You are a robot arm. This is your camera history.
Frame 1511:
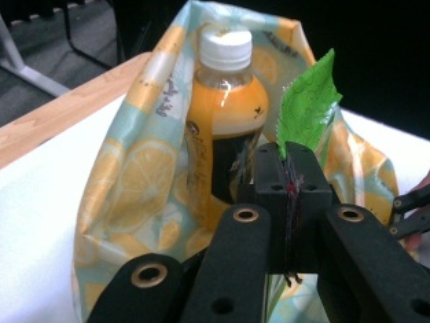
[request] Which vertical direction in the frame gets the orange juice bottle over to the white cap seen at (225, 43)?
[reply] up
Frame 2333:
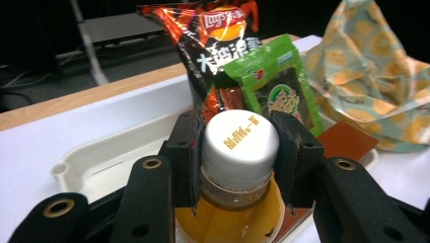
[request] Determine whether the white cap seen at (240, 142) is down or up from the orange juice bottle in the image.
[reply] up
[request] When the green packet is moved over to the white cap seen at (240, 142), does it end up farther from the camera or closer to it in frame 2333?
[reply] closer
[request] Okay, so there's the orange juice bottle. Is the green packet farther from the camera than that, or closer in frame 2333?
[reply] farther
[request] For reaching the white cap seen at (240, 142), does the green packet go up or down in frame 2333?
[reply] down
